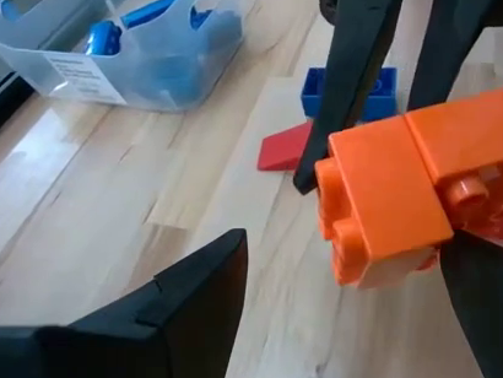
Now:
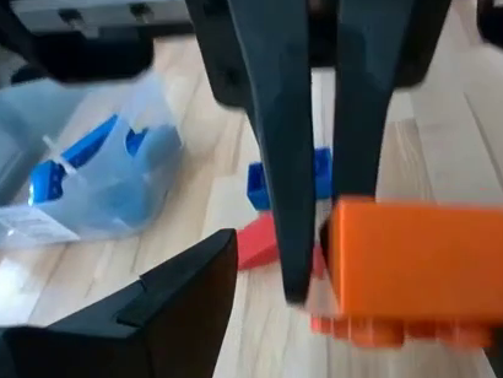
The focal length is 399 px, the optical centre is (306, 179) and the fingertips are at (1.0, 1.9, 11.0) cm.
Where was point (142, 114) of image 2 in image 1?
out of view
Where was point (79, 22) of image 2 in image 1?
out of view
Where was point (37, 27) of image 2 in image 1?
out of view
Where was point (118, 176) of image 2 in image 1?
[174, 50]
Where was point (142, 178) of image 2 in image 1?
[197, 59]
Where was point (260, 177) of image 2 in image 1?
[318, 84]
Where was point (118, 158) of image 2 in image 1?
[178, 31]
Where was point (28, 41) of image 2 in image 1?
out of view
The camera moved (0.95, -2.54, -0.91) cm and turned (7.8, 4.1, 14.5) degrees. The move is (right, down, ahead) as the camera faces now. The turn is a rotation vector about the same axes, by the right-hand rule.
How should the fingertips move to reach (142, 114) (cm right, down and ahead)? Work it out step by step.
Same point in image 1: out of view, so can't triangulate
Depth ≈ 32.3 cm
Right of the camera = (x - centre x) * depth / focal length = (142 - 306) * 32.3 / 399 = -13.3 cm
Down from the camera = (y - centre y) * depth / focal length = (114 - 179) * 32.3 / 399 = -5.3 cm
From the fingertips = (right, down, depth) - fingertips = (-13.3, -5.3, 32.3) - (1.0, 1.9, 11.0) = (-14.3, -7.2, 21.3) cm
Is that point where the fingertips would close? no
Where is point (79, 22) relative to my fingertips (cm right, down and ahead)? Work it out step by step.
Same point in image 1: out of view, so can't triangulate
Depth ≈ 11.9 cm
Right of the camera = (x - centre x) * depth / focal length = (79 - 306) * 11.9 / 399 = -6.8 cm
Down from the camera = (y - centre y) * depth / focal length = (22 - 179) * 11.9 / 399 = -4.7 cm
From the fingertips = (right, down, depth) - fingertips = (-6.8, -4.7, 11.9) - (1.0, 1.9, 11.0) = (-7.8, -6.6, 0.9) cm
Is that point where the fingertips would close? no
